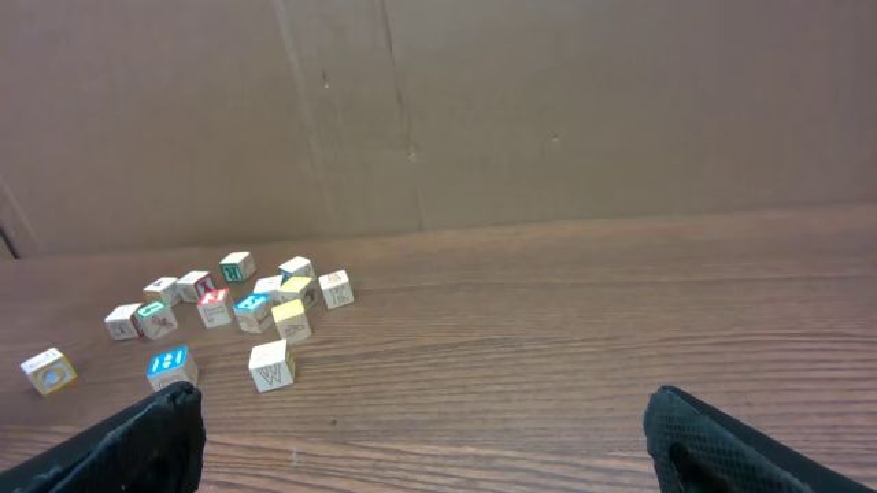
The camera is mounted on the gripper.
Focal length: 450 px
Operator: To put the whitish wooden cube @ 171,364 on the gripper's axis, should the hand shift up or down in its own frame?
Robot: down
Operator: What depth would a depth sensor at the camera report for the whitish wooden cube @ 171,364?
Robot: 0.396 m
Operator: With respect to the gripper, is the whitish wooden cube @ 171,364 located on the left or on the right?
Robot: left
